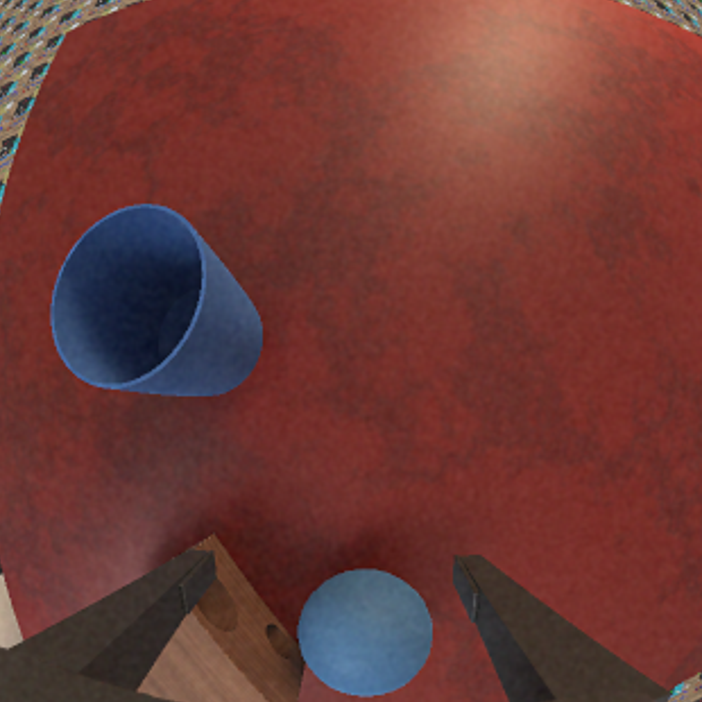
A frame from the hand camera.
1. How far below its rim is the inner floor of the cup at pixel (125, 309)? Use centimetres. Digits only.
9
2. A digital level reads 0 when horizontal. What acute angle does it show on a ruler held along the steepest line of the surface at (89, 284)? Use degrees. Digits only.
90
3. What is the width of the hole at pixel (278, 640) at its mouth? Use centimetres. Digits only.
2
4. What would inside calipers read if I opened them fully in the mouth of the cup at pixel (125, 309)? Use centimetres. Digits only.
7
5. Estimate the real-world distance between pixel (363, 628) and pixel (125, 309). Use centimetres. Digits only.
18
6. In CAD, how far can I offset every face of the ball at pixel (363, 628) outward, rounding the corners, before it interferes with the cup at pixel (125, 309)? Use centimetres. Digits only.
11
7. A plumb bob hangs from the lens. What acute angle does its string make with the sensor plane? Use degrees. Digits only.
81
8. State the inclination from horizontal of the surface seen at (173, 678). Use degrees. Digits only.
0
